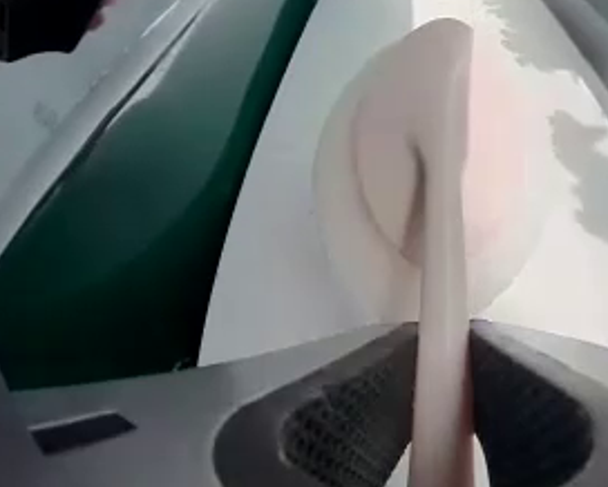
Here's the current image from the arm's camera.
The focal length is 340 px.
camera-to-spot at pixel 580,309 distance (meters) ... 0.13
the spot at pixel 604,298 depth estimate (meters) ... 0.13
estimated depth of the spot at pixel 197,86 (meters) ... 0.20
the spot at pixel 604,316 to the spot at pixel 499,333 dist (meters) ... 0.10
the spot at pixel 499,333 depth from viewpoint (meters) ... 0.09
the spot at pixel 604,316 depth value (meters) ... 0.13
camera depth of the spot at pixel 287,327 (meters) ... 0.18
